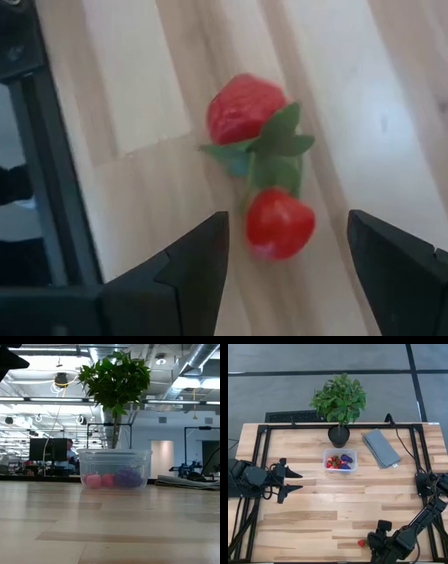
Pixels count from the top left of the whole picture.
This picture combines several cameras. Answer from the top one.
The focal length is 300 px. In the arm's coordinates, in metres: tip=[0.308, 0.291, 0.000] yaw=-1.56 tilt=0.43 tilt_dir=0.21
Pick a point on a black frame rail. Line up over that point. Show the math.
Black frame rail: at (45, 178)
Spot straight below the gripper: (290, 222)
Error right in the picture ≈ -0.106 m
Error up in the picture ≈ 0.016 m
Picture right, in the arm's axes = (cos(yaw), sin(yaw)) = (cos(-1.56), sin(-1.56)) = (0.011, -1.000)
Picture up, in the arm's axes = (-sin(yaw), cos(yaw)) = (1.000, 0.011)
Move = error right * picture right + error up * picture up = -0.106 * (0.011, -1.000) + 0.016 * (1.000, 0.011) = (0.015, 0.106) m
Target = tip + move = (0.308, 0.291) + (0.015, 0.106) = (0.323, 0.397) m
Distance to move = sqrt(0.015^2 + 0.106^2) = 0.107 m
Lined up to begin with (within 0.02 m)? 0.107 >= 0.02, so no
